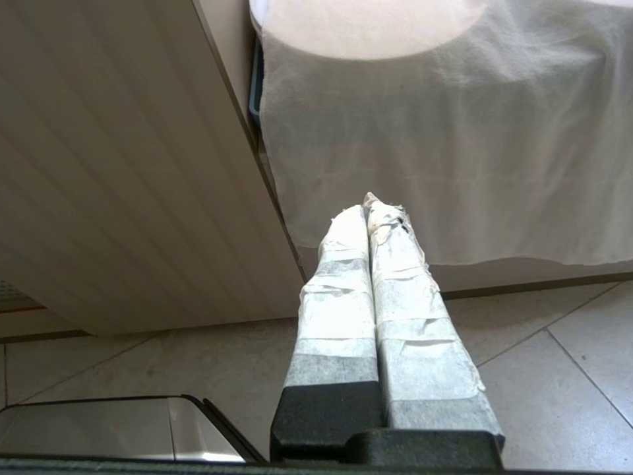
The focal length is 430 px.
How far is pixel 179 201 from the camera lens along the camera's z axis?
18.53 inches

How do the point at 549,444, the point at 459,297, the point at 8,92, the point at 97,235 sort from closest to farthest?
1. the point at 8,92
2. the point at 97,235
3. the point at 549,444
4. the point at 459,297

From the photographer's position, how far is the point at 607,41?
362 millimetres

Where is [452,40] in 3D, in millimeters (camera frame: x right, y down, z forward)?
(120, -175, 368)

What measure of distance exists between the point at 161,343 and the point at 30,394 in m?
0.26

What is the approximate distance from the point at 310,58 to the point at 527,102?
203 mm

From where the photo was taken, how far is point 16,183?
1.456 ft

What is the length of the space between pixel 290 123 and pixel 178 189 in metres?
0.14

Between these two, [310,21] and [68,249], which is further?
[68,249]

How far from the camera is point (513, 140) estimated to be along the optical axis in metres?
0.41

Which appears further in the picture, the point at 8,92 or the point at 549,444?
the point at 549,444

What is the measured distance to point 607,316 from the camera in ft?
2.20

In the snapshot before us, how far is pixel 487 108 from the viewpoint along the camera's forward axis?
0.38 metres

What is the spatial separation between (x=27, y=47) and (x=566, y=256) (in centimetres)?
62.3

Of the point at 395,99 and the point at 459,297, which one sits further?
the point at 459,297

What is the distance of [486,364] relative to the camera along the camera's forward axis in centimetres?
66.5

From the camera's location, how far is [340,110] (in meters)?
0.39

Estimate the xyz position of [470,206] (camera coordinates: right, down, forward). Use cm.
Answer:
(17.5, -3.6, 47.3)

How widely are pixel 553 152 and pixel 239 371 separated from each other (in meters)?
0.58

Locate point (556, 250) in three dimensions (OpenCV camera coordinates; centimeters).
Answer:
(32.0, 1.7, 54.7)

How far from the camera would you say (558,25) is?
378 mm

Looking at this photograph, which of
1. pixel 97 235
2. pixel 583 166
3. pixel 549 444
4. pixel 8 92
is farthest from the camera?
pixel 549 444

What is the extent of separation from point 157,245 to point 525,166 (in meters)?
0.44
